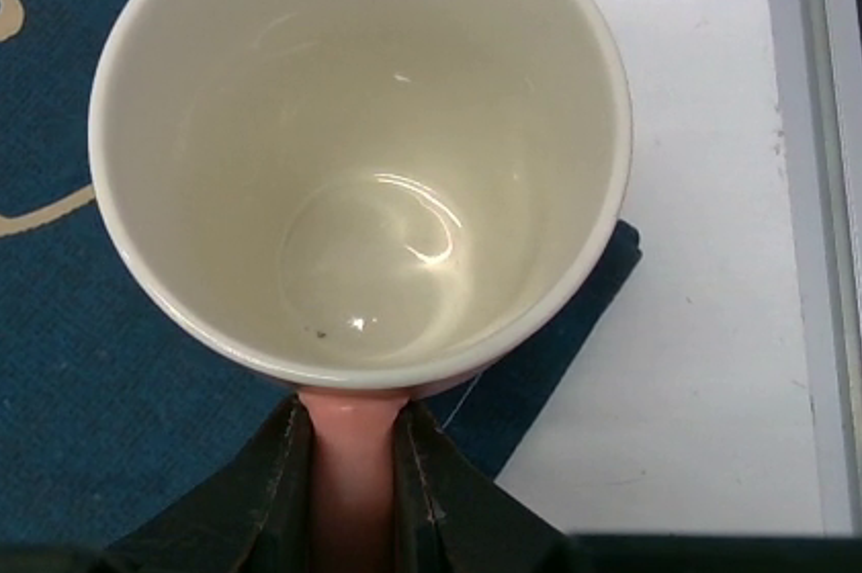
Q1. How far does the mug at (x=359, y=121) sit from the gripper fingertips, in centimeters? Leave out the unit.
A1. 5.9

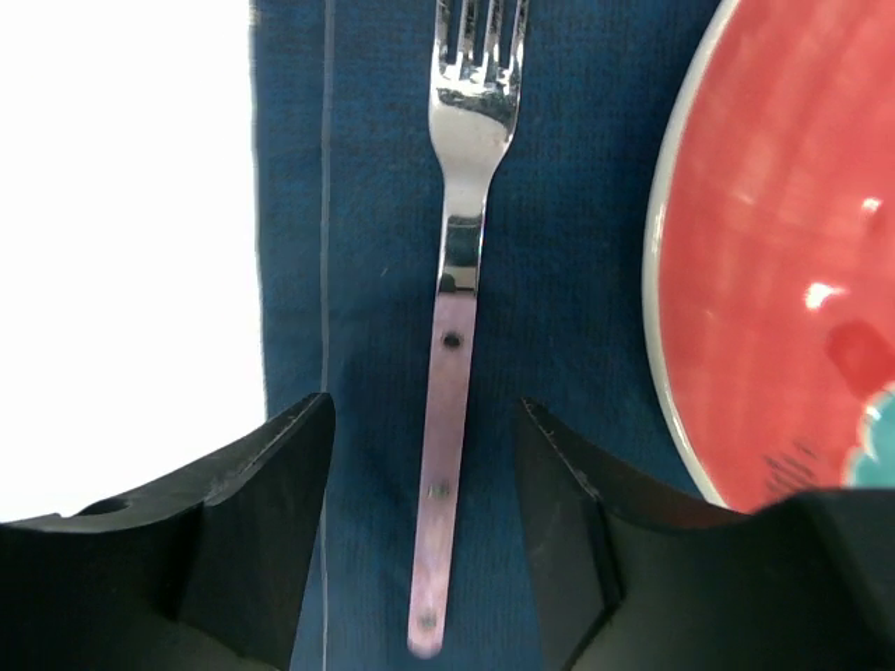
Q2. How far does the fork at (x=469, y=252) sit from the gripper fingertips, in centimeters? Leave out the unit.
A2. 4.5

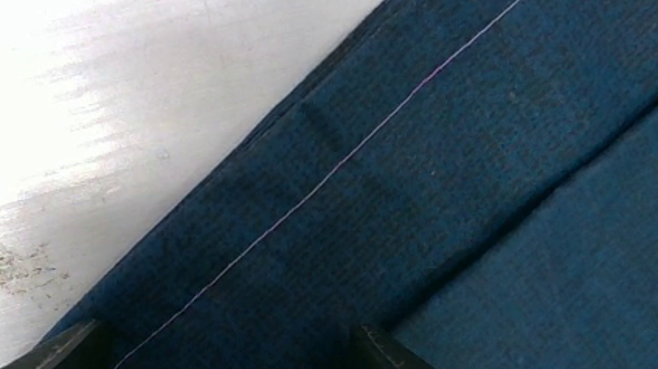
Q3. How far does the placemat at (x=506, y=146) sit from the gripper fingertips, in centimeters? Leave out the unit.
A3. 8.4

